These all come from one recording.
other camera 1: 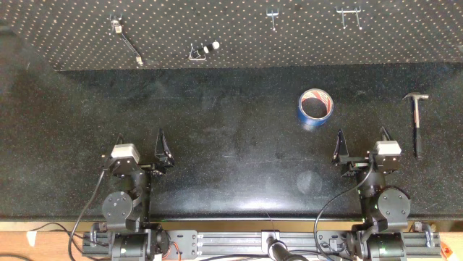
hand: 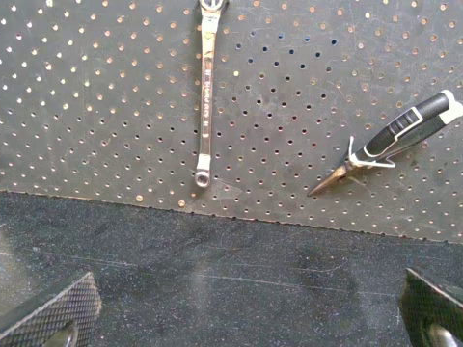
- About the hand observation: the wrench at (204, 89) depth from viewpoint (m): 0.314
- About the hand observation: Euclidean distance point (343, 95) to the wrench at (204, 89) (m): 0.140
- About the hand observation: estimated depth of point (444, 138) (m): 0.319
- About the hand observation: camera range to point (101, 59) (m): 0.320
